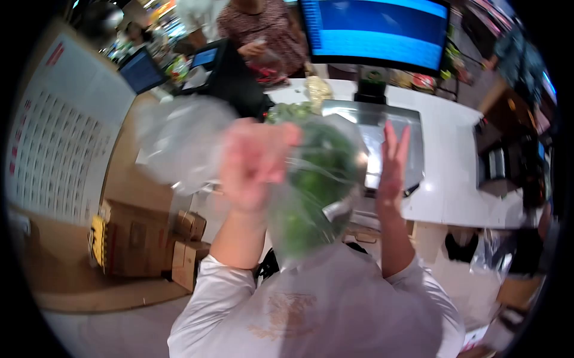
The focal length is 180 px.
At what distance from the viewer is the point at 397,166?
0.24 m

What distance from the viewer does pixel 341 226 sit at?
0.845 feet

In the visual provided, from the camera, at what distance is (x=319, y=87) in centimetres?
66.0

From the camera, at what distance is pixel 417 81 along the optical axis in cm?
90.0

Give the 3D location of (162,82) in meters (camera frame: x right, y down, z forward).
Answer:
(-0.611, -0.456, 0.673)

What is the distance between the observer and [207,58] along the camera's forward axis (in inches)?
18.64

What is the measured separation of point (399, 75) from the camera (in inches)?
38.90

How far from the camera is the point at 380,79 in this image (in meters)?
0.50

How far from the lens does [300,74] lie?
3.673 feet

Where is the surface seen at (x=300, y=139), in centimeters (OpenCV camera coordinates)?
(1.4, -3.5, 17.9)

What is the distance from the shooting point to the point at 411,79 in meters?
0.94
